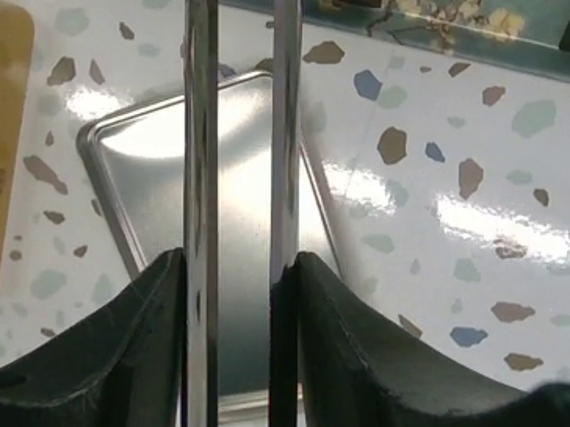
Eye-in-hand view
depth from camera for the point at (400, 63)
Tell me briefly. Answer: Somewhere near 0.294 m.
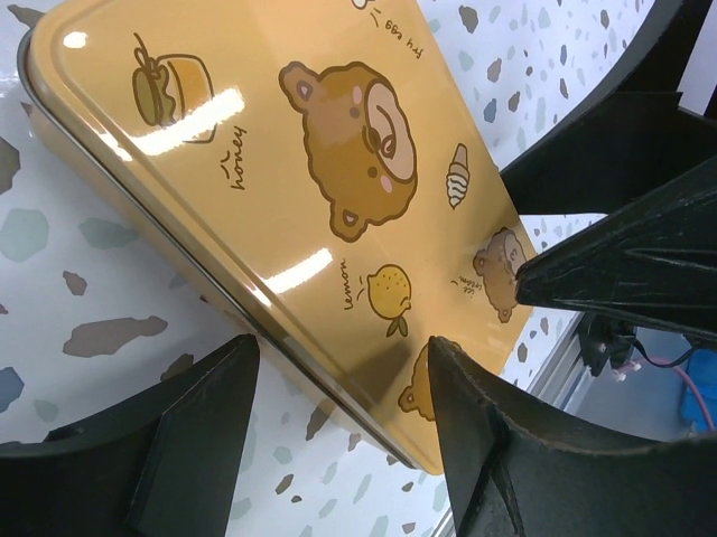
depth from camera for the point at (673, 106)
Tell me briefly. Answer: Somewhere near 0.183 m.
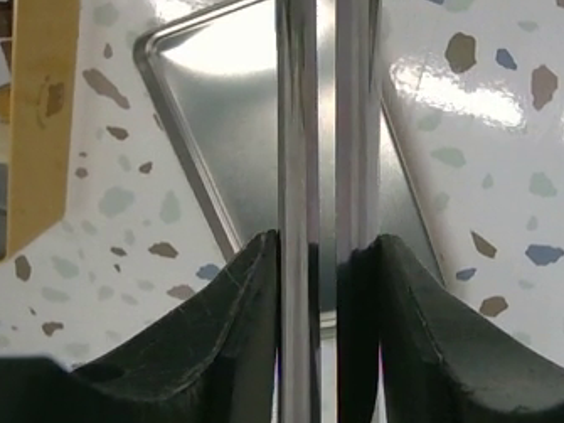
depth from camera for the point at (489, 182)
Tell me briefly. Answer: Somewhere near 0.322 m.
